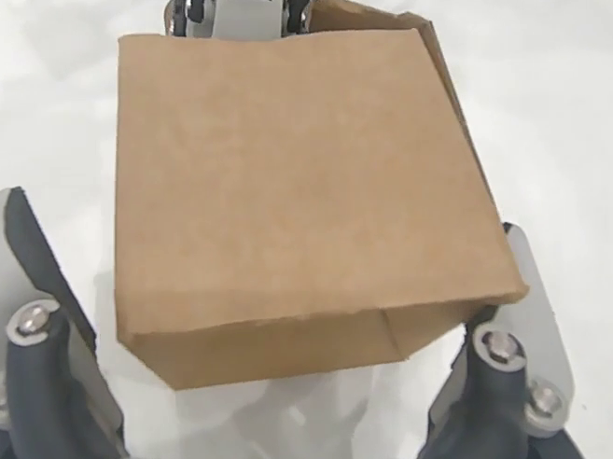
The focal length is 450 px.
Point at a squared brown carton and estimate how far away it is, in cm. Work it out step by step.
Position in the image: (297, 192)
Edge pixels: (116, 213), (493, 203)
Span in pixels = sqrt((493 - 116)**2 + (213 - 203)**2) = 377 px
Real span ~ 7.9 cm
Distance = focal length * real span / span in pixels = 450 * 7.9 / 377 = 9.4 cm
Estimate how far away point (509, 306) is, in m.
0.09
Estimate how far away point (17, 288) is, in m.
0.08
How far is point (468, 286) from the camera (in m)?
0.09
